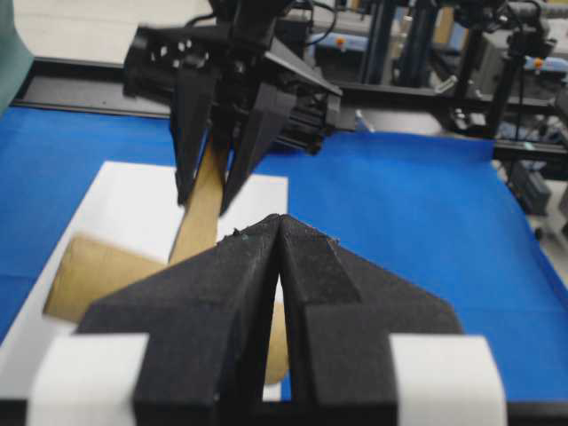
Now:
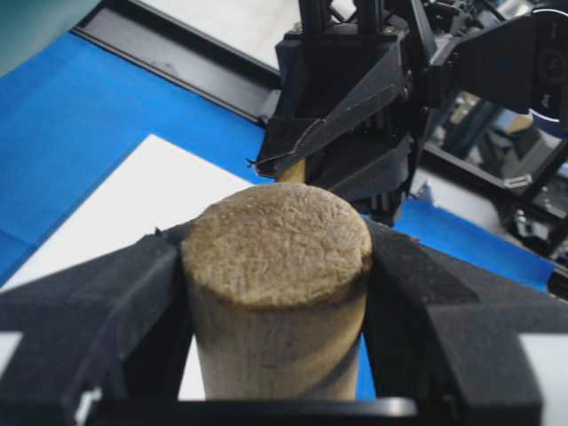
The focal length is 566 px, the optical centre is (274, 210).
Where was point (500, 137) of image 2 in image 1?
[454, 56]
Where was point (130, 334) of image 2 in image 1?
on the gripper
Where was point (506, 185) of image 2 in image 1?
[436, 92]
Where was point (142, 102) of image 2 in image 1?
[90, 139]
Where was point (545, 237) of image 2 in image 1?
[483, 122]
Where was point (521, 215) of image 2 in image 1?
[459, 112]
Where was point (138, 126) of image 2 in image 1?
[92, 159]
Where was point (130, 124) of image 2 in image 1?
[86, 160]
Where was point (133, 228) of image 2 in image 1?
[112, 237]
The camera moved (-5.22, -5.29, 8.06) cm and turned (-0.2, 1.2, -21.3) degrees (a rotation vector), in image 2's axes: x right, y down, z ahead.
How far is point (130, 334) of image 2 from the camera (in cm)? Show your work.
Same point in image 1: it moves with the camera, so can't triangulate
Depth by eye ≈ 10.0 cm
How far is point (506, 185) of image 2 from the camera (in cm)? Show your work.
Same point in image 1: (436, 92)
Lens distortion: small
Without the rotation = (436, 92) rotated by (0.2, -1.2, 21.3) degrees = (455, 155)
Parallax in x = 455 − 506 = -51 px
Pixels from centre = 455 − 274 = 181 px
Depth = (focal length × move right − pixels from centre × move ahead) ÷ parallax = (566 × (-5.22) − 181 × 8.06) ÷ (-51) = (-2954.52 − 1458.86) ÷ (-51) = -4413.38 ÷ (-51) = 86.5 cm
